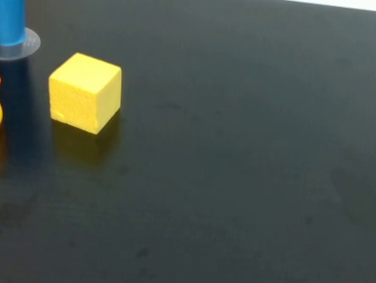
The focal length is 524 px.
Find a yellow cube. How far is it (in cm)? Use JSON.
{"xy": [85, 92], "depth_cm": 40.2}
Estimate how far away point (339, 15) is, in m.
0.64
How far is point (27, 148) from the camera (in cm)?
40.1
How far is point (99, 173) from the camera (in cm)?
39.1
